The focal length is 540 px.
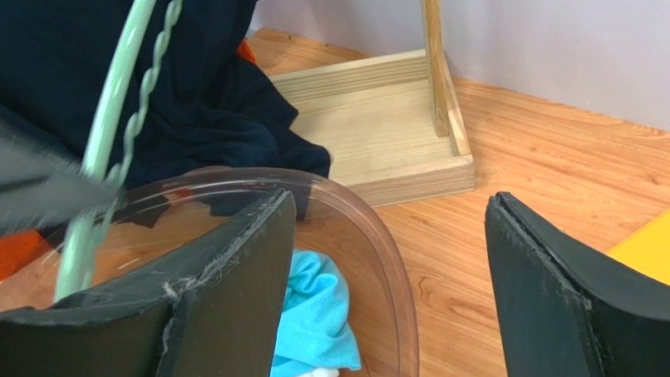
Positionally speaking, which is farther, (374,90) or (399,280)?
(374,90)

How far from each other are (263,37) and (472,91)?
413mm

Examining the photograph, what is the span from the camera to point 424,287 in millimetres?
604

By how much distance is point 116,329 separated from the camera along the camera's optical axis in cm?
6.2

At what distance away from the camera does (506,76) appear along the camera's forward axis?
752mm

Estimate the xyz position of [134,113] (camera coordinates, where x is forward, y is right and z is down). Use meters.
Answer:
(0.610, -0.219, -0.084)

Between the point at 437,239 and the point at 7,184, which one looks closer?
the point at 7,184

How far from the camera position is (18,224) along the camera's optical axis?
0.290 metres

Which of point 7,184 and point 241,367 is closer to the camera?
point 241,367

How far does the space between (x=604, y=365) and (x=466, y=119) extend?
715 millimetres

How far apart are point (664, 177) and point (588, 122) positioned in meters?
0.124

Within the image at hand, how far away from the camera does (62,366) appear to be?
0.055m

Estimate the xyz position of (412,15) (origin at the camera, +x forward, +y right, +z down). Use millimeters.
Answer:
(772, 117, -258)

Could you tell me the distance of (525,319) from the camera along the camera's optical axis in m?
0.102

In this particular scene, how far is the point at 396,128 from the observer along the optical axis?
2.494 feet

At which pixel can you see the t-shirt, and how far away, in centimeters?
(315,314), 51.5 centimeters

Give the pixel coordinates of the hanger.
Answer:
(131, 52)

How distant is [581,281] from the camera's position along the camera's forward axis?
81 mm

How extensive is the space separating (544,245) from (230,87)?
0.705m
